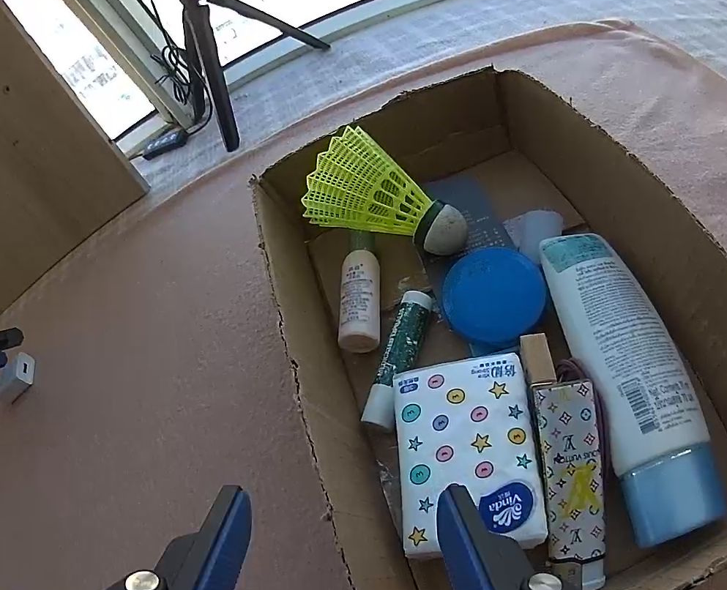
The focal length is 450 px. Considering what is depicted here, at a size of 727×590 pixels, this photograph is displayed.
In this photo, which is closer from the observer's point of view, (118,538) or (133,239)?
(118,538)

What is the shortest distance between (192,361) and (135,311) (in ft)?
0.32

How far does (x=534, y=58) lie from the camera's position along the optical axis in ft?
1.14

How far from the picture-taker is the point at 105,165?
16.51 inches

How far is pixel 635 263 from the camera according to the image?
19.5 cm

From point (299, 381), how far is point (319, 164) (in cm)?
11.2

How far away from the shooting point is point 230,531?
88 mm

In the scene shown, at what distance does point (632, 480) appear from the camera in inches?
5.13

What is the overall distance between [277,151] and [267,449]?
26.3 centimetres

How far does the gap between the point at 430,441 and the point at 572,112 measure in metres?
0.17

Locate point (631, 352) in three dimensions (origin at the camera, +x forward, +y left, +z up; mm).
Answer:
(153, -104, -18)

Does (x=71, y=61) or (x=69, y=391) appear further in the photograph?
(x=71, y=61)

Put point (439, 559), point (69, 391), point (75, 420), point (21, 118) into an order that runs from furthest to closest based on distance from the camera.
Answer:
point (21, 118) > point (69, 391) > point (75, 420) > point (439, 559)

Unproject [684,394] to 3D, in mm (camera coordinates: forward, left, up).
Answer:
(139, -124, -31)

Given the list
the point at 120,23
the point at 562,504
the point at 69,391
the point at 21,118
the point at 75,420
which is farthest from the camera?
the point at 120,23

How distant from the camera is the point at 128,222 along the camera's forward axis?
436 millimetres

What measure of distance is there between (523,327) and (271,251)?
122 mm

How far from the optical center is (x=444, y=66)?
375mm

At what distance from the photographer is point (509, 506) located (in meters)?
0.14

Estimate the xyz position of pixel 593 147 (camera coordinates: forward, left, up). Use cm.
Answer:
(19.6, -11.2, 7.8)

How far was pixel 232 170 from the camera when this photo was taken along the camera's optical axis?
395 millimetres

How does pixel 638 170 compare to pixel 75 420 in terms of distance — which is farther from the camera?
pixel 75 420

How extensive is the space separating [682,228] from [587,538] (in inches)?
5.08
